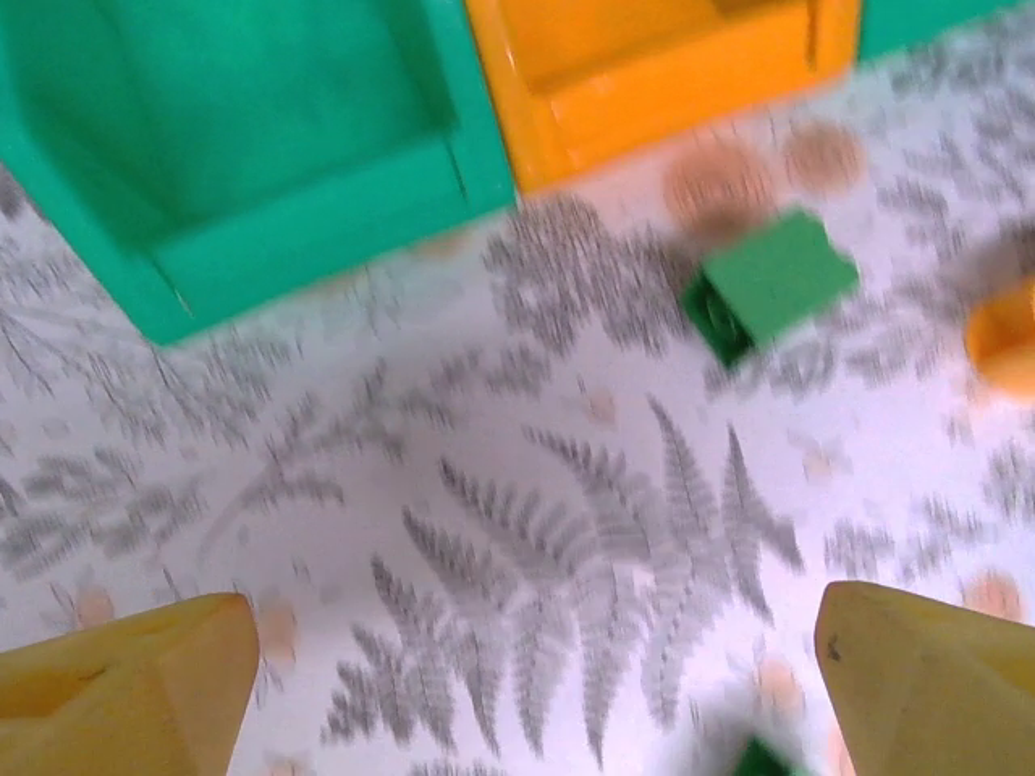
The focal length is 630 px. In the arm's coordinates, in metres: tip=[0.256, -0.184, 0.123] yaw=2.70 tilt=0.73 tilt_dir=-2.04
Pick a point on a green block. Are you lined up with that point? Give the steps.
Green block: at (768, 283)
Spot straight below the gripper: (526, 593)
Offset right in the picture ≈ 0.074 m
Offset up in the picture ≈ 0.088 m
Picture right, in the arm's axes = (cos(yaw), sin(yaw)) = (cos(2.70), sin(2.70)) = (-0.904, 0.427)
Picture up, in the arm's axes = (-sin(yaw), cos(yaw)) = (-0.427, -0.904)
Move = offset right × picture right + offset up × picture up = 0.074 × (-0.904, 0.427) + 0.088 × (-0.427, -0.904) = (-0.104, -0.048) m
Target = tip + move = (0.256, -0.184) + (-0.104, -0.048) = (0.152, -0.232) m
Distance to move = √((-0.104)² + (-0.048)²) = 0.115 m
Lined up (within 0.02 m)? 0.115 ≥ 0.02, so no
